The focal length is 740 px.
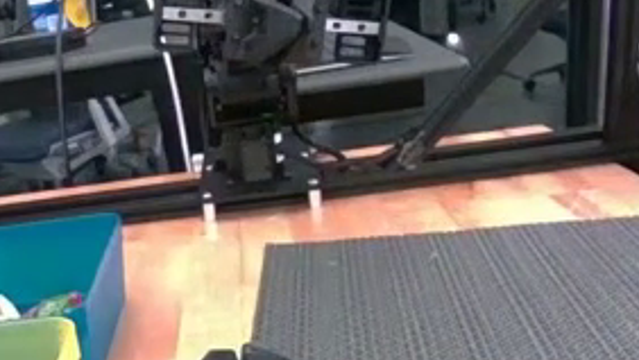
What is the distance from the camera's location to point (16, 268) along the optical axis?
1.897 ft

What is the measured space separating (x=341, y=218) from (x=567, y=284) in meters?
0.236

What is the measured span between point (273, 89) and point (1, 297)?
327mm

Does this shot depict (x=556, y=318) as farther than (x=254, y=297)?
No

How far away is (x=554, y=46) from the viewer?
0.859m

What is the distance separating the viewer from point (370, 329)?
1.639ft

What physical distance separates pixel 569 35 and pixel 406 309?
45.5 centimetres

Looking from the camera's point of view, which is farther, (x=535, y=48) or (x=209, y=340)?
(x=535, y=48)

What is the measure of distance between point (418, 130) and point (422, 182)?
54 millimetres

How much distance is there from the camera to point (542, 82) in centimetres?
87.4

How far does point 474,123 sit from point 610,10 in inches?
6.78

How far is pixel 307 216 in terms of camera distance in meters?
0.740

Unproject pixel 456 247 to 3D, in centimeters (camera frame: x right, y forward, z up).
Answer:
(10.8, 62.7, -5.7)

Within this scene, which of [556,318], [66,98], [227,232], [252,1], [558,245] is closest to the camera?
[556,318]

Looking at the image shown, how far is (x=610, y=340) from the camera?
18.42 inches

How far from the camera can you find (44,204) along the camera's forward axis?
807mm

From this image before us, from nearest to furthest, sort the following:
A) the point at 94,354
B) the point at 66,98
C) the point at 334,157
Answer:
the point at 94,354 < the point at 334,157 < the point at 66,98

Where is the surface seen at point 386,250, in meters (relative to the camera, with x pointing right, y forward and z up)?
(0.053, 0.633, -0.060)

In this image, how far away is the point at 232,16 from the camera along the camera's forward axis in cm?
56.6

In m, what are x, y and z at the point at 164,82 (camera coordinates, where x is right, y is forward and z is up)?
(-0.225, 1.053, 0.141)

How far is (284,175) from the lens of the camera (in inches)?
30.96

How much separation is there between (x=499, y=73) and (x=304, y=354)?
0.419m

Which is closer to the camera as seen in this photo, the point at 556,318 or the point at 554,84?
the point at 556,318
